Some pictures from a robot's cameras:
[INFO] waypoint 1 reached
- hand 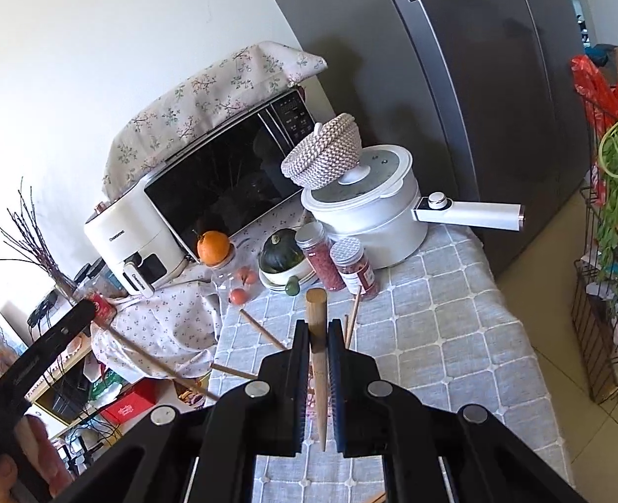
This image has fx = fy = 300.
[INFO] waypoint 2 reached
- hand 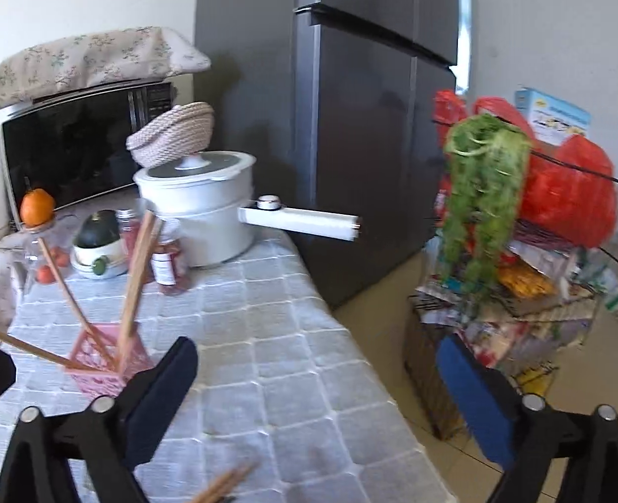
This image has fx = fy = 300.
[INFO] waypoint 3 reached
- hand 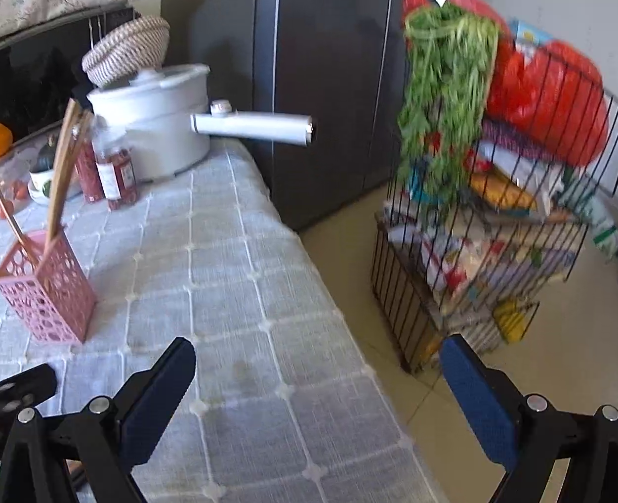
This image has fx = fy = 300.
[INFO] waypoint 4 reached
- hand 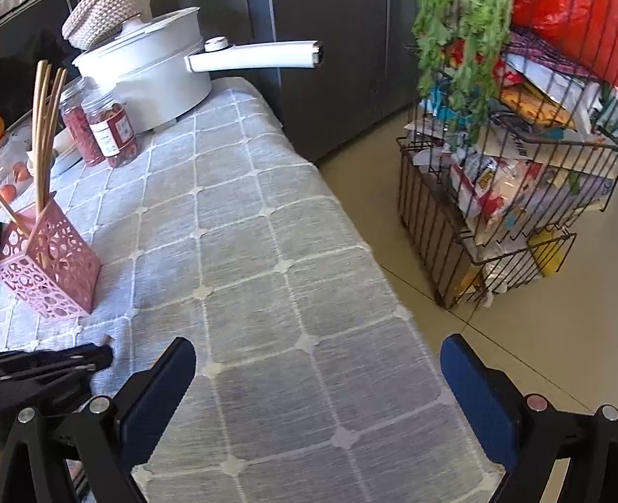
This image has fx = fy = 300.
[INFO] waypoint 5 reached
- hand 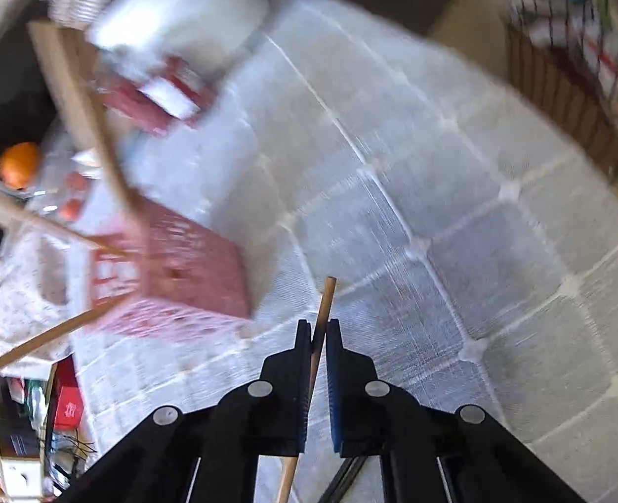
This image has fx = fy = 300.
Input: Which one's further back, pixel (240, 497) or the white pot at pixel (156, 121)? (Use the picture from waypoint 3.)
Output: white pot at pixel (156, 121)
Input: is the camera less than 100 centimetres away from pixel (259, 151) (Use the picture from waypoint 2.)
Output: Yes
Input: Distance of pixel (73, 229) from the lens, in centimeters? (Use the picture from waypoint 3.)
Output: 37.8
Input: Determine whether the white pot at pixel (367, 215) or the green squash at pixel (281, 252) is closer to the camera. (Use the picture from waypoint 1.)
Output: white pot
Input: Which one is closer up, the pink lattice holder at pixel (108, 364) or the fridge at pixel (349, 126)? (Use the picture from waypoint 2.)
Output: pink lattice holder
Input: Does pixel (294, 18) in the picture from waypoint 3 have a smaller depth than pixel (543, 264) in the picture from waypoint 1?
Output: Yes
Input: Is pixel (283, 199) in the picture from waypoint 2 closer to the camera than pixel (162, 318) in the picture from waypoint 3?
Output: No
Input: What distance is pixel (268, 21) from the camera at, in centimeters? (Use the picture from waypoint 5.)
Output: 33.3
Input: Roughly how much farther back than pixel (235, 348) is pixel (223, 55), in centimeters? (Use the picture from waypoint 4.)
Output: 15.8
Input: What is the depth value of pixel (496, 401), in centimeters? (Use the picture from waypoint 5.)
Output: 12.8
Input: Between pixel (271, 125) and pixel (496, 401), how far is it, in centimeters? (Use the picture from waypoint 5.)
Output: 28.4
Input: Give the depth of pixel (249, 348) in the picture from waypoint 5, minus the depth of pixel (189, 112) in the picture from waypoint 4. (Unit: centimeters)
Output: -24.2
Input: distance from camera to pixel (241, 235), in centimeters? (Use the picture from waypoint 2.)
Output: 56.6
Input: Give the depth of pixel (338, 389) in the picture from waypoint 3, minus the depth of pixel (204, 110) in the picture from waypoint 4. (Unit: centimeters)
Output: -22.3
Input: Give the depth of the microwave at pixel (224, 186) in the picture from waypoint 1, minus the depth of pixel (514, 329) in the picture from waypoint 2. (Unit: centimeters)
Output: 35.1
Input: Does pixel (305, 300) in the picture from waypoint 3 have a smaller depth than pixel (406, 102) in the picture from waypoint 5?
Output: No
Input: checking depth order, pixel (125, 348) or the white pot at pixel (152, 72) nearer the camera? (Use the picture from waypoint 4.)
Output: pixel (125, 348)
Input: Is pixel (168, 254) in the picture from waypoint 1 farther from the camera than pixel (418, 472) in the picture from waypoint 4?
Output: Yes
